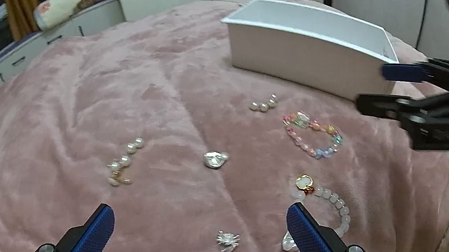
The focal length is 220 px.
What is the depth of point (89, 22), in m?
1.229
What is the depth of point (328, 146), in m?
0.240
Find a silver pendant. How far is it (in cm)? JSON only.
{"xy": [215, 159], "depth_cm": 24.0}
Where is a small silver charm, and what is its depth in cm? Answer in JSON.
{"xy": [227, 241], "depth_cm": 17.5}
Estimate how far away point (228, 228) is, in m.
0.188
